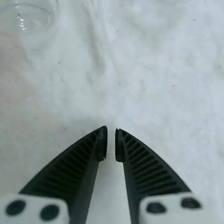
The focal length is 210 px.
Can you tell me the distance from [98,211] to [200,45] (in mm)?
186

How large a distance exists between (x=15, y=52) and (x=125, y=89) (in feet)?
0.326

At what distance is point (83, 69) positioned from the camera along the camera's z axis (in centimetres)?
19.3

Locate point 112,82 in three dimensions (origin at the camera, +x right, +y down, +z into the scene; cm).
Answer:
(0.0, -2.7, 19.3)

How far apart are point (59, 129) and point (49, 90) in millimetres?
36

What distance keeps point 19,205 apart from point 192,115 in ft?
0.566

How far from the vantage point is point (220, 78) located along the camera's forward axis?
21.3cm

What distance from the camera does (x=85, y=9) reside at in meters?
0.194

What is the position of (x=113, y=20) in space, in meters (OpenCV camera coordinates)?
(0.001, -0.086, 0.201)

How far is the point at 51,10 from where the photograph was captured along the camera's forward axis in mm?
185

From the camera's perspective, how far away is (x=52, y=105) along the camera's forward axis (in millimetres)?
184

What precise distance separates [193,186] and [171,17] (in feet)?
0.545

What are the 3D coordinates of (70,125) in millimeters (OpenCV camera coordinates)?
(-36, 12, 184)

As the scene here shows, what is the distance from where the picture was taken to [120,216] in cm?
18.3

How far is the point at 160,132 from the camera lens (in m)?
0.198

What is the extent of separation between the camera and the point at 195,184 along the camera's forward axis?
7.73 inches

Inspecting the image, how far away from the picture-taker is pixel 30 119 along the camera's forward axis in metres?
0.176

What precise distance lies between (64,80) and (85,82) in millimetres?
19
